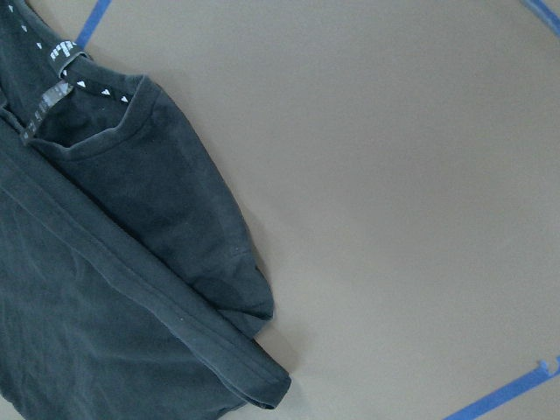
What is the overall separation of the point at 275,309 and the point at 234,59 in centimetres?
18.4

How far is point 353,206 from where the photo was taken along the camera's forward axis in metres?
0.271

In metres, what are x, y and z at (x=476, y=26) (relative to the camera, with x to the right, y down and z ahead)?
(0.109, -0.102, 0.226)

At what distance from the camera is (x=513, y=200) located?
23.8 cm

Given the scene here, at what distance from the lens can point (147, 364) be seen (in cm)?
35.6

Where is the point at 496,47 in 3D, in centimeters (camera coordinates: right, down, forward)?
(12.0, -9.0, 22.5)

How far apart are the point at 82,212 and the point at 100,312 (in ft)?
0.316

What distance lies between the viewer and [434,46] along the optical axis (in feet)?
0.771

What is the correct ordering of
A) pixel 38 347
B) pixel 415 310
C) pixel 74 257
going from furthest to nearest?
pixel 38 347 > pixel 74 257 > pixel 415 310

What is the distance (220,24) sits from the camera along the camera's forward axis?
277mm

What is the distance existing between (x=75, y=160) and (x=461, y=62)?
0.298 m

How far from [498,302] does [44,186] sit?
0.355m

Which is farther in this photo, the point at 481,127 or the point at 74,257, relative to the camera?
the point at 74,257

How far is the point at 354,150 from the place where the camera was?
0.864 ft

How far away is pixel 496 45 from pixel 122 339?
36.0cm

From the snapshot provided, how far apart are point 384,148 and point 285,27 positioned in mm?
101

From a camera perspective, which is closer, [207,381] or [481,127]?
[481,127]

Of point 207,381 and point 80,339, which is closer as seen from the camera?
point 207,381

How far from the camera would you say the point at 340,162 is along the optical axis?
0.268 meters

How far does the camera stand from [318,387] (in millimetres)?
308

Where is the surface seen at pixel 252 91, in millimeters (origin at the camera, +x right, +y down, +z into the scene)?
(-20, -81, 279)

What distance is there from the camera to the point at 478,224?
247 mm

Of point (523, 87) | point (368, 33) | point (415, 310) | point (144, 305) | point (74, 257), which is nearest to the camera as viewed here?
point (523, 87)
